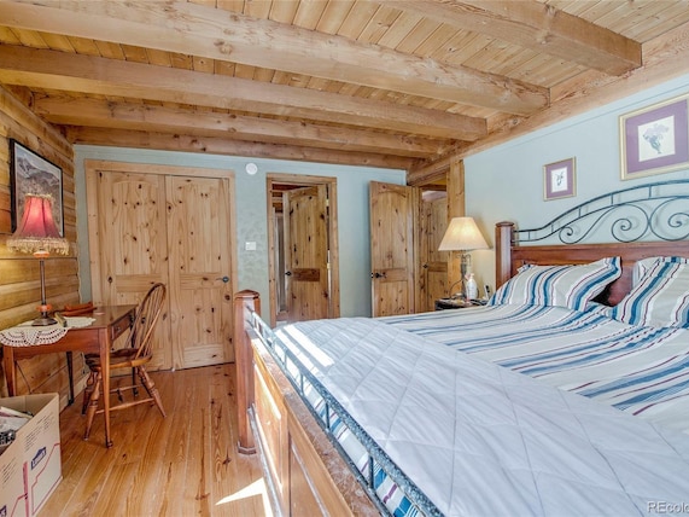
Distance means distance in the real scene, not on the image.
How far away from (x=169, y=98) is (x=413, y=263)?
10.4 feet

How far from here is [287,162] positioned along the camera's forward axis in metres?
3.81

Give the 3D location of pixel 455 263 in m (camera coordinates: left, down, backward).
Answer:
(-1.23, 0.06, -3.71)

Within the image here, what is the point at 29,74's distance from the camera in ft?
6.22

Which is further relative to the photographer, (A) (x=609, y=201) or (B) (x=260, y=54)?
(A) (x=609, y=201)

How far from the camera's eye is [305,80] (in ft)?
7.87

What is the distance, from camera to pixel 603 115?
2297mm

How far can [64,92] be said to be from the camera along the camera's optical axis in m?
2.40

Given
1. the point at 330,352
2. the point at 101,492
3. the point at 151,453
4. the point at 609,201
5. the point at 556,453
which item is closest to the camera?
the point at 556,453

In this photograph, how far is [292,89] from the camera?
94.6 inches

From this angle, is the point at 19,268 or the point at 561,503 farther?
the point at 19,268

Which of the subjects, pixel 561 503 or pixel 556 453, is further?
pixel 556 453

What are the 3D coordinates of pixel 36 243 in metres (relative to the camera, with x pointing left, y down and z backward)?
(1.73, -0.08, -1.85)

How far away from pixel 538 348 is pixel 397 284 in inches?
113

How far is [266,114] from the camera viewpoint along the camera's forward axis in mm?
2868

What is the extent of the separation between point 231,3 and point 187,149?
6.43 ft

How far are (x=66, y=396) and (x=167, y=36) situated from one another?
2.71 metres

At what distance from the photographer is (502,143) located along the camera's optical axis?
3.07 metres

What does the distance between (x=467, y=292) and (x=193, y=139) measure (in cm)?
306

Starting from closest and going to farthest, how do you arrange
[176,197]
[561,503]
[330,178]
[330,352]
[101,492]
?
[561,503] < [330,352] < [101,492] < [176,197] < [330,178]

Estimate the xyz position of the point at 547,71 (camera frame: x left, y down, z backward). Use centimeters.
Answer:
(-144, -132, -239)

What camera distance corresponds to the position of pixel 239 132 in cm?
295

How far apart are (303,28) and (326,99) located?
72cm
